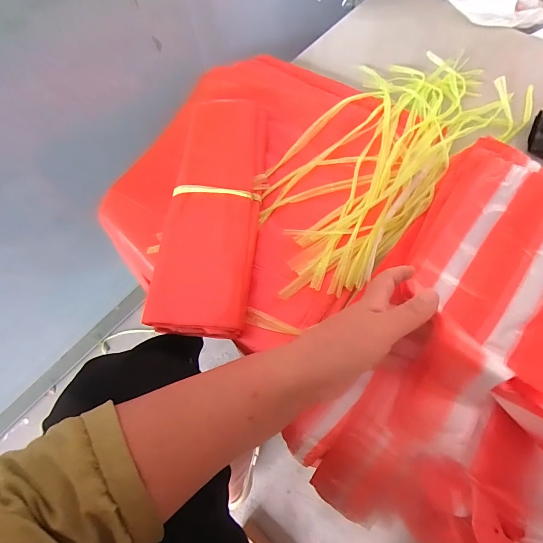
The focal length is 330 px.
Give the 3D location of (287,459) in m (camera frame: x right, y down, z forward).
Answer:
(0.036, 0.434, 0.763)

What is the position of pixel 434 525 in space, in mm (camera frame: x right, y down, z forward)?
(163, 253, 329)

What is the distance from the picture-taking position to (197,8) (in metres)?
0.546

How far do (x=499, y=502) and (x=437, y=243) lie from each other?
261 mm

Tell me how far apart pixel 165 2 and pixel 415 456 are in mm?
689

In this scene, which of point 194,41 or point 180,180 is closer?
point 180,180

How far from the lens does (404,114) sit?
542 millimetres

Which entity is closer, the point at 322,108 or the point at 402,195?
the point at 402,195

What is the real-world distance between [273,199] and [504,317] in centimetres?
33.2

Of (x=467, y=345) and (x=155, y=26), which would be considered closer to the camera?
(x=467, y=345)

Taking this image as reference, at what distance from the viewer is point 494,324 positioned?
14.25 inches

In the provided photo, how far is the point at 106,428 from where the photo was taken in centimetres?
24.9

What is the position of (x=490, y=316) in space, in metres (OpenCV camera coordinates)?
(0.239, 0.049, 0.361)

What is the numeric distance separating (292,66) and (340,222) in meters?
0.339

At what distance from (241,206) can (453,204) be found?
0.268 meters

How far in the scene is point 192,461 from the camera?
25.3 cm

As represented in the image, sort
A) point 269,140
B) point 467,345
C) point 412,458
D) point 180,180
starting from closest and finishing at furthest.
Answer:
point 467,345 < point 412,458 < point 180,180 < point 269,140

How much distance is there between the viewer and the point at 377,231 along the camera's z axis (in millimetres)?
460

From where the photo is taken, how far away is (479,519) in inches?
11.95

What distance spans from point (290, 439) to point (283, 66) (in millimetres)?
607

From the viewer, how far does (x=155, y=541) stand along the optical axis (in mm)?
264

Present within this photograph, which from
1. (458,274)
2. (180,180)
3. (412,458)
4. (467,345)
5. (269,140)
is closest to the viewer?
(467,345)

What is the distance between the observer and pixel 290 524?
0.716 meters
